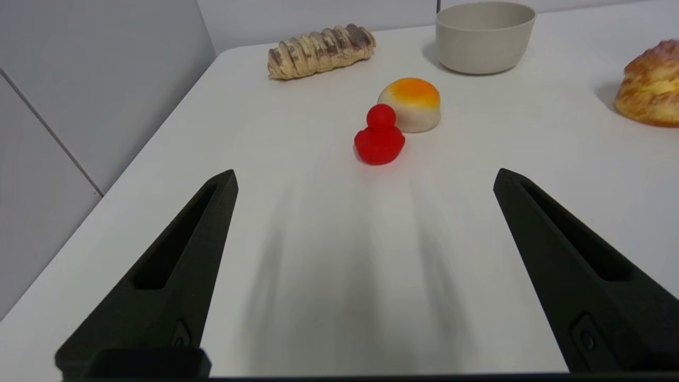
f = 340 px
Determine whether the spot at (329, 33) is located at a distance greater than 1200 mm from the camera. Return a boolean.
false
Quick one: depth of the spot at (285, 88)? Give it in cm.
Approximately 46 cm.
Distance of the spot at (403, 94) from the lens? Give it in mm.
Its depth is about 328 mm.
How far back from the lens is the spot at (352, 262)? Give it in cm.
I'd say 23 cm.
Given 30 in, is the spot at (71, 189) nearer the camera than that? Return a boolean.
true
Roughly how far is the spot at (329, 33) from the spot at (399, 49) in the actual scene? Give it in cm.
approx 11 cm
